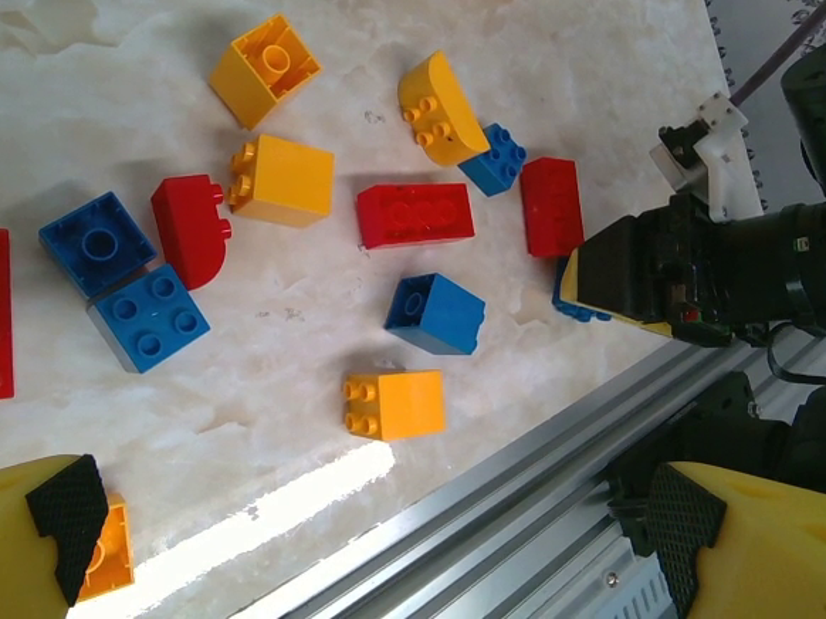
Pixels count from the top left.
(1) How far in front of the tool tip does the blue brick seen at 98,243 sit along the gripper's pointing direction, ignoring sideways offset in cm?
Solution: 13.8
(2) What side-to-side motion aligns the claw with the blue brick seen at 98,243 in cm?
Solution: left by 11.1
